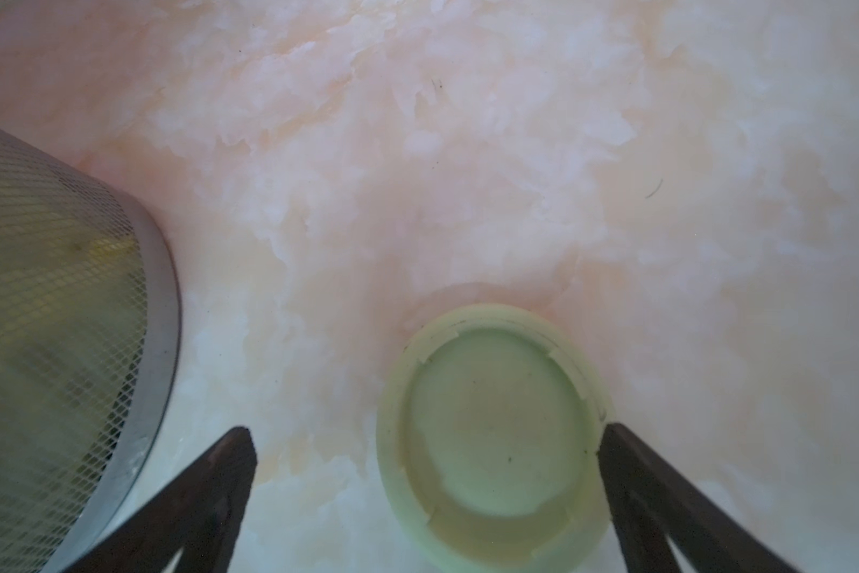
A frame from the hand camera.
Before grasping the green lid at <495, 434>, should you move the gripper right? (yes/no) yes
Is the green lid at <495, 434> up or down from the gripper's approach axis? down
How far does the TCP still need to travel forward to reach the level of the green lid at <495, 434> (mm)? 25 mm
